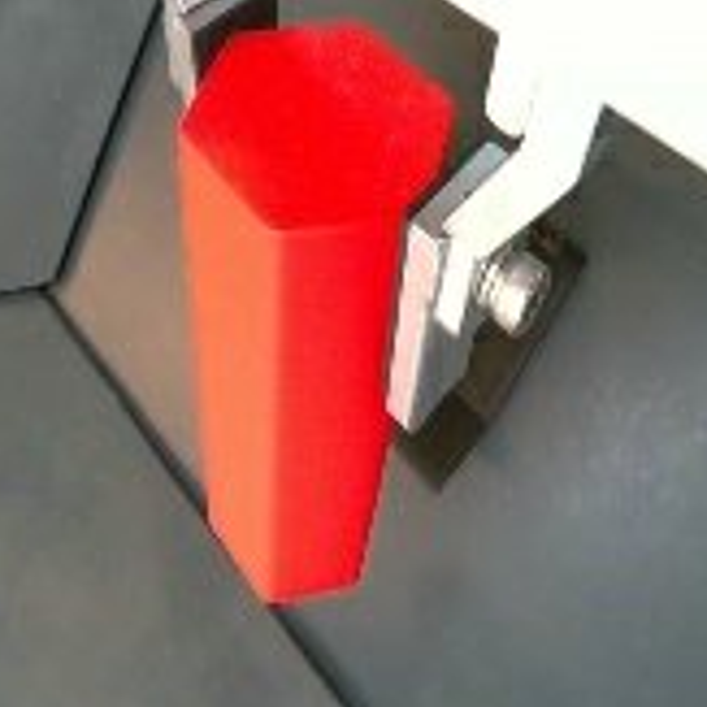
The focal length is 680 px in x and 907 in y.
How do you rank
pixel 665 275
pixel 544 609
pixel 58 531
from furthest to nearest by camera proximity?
pixel 58 531
pixel 544 609
pixel 665 275

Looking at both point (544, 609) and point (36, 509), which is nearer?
point (544, 609)

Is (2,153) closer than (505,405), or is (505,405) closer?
(505,405)

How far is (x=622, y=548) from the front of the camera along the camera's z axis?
0.330 meters

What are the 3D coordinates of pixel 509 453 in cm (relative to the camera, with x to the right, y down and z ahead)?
(7.9, 3.9, 35.2)

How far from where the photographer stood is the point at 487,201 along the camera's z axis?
104 mm

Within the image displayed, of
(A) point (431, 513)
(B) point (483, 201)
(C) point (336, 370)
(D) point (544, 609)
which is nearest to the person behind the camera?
(B) point (483, 201)

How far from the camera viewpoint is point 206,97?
12.8 cm

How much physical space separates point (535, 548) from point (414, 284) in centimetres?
26.1

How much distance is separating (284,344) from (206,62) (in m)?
0.047

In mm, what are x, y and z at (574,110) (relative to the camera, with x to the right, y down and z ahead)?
(28, -23, 91)

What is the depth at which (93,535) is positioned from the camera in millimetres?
409

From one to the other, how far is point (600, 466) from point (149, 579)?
0.260 metres

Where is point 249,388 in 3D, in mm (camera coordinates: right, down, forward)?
(-22, 6, 140)

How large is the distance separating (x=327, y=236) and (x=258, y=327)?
2.2cm

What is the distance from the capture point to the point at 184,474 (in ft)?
1.440

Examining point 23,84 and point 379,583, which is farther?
point 23,84

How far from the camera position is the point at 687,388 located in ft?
1.047

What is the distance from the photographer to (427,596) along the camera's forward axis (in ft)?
1.215

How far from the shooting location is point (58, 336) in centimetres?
47.2

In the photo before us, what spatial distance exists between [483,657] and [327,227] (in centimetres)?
29.1

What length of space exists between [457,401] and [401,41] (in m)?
0.148

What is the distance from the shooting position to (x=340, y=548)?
6.90 inches
